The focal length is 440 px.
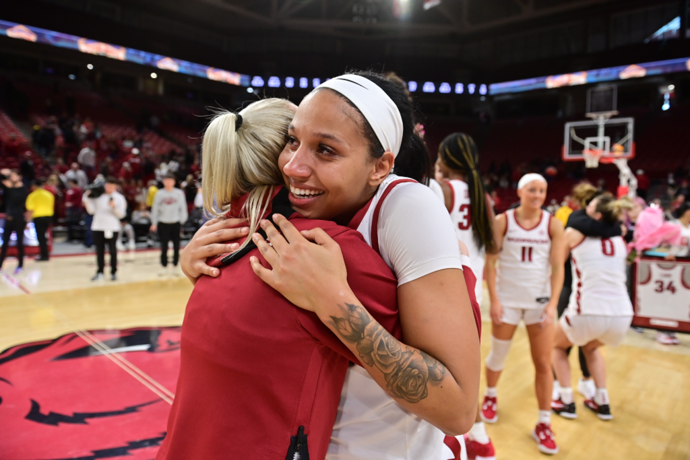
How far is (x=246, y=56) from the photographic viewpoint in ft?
79.4

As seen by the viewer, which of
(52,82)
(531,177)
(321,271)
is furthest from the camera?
(52,82)

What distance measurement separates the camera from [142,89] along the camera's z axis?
74.0 ft

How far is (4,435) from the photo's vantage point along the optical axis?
261cm

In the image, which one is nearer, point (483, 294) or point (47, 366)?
point (47, 366)

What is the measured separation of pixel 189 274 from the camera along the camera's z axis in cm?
127

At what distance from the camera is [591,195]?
13.0 ft

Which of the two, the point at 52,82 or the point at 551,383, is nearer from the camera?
the point at 551,383

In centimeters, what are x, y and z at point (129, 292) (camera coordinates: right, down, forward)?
(-314, 91, 636)

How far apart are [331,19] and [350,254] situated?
25.9 metres

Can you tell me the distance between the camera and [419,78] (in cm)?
2423

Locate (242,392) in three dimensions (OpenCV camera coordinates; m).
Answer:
(-0.20, 0.32, 0.86)

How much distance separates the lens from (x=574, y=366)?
14.3 ft

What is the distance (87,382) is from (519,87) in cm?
2504

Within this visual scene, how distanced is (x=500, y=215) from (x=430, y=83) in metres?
22.6

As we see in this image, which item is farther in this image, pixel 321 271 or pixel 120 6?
pixel 120 6

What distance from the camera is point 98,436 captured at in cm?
264

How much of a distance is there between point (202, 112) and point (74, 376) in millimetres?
22751

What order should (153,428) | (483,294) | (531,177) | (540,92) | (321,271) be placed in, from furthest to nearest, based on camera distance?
(540,92)
(483,294)
(531,177)
(153,428)
(321,271)

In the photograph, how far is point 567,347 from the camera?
350cm

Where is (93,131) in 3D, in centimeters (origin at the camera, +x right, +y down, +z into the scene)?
(-954, -373, 1658)

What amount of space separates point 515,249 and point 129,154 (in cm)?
1624

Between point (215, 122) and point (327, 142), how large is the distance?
0.37 meters
